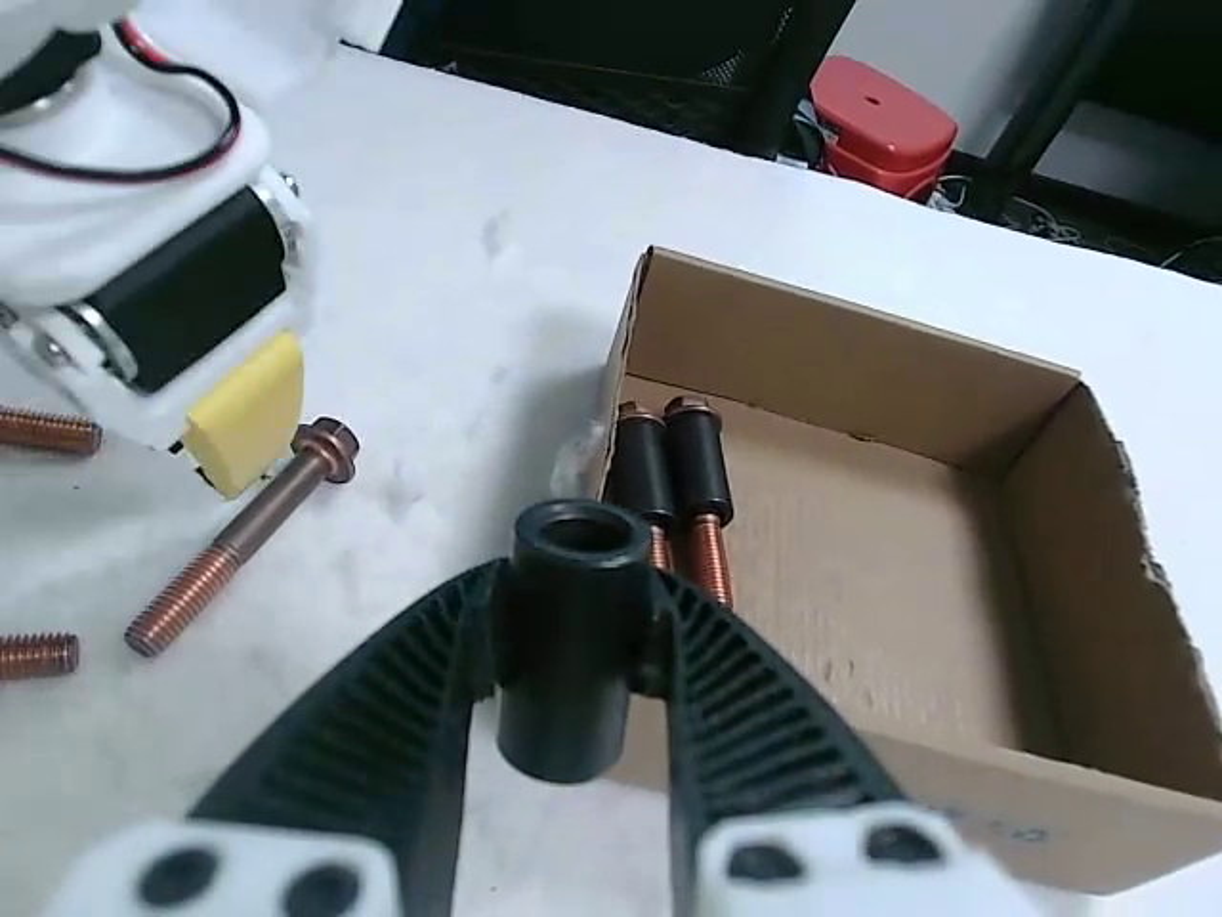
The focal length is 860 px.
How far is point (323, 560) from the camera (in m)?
0.224
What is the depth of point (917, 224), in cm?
40.5
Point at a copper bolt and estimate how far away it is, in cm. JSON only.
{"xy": [325, 447], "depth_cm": 23.2}
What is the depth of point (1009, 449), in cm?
29.1
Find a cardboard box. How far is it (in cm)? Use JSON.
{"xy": [940, 553], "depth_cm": 26.8}
